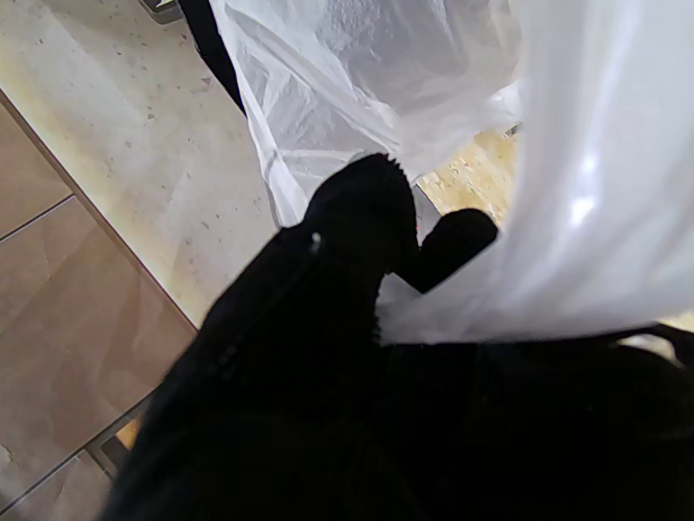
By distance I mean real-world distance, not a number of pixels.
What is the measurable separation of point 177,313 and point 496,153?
37.8 centimetres

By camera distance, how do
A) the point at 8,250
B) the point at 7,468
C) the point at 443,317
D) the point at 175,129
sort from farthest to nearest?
the point at 175,129
the point at 8,250
the point at 7,468
the point at 443,317

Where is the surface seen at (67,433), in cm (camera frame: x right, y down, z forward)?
(-28.7, 17.8, 46.0)

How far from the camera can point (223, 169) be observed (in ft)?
1.829

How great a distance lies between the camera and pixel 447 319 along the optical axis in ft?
0.326

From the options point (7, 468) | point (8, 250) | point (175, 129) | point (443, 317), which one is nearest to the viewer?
point (443, 317)

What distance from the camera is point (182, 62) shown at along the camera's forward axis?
0.588 metres

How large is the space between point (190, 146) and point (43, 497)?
1.338 feet

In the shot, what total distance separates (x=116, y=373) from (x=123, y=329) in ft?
0.154

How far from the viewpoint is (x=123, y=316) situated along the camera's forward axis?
496 mm

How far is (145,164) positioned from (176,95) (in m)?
0.100

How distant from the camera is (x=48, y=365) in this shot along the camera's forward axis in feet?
1.546

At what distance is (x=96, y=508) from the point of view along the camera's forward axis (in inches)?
17.73

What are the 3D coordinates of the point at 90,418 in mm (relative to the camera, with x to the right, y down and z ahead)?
(-267, 165, 467)

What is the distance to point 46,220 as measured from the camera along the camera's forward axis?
0.507m

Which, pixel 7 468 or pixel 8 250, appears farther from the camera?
pixel 8 250

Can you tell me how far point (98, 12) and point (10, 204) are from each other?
0.272m

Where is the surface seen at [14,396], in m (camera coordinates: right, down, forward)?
(-0.338, 0.138, 0.459)

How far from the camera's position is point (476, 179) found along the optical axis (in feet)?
1.363

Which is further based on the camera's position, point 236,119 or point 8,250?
point 236,119

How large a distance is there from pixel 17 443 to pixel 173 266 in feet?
0.759

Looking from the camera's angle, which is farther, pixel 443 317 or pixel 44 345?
pixel 44 345

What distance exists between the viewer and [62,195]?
1.701 feet
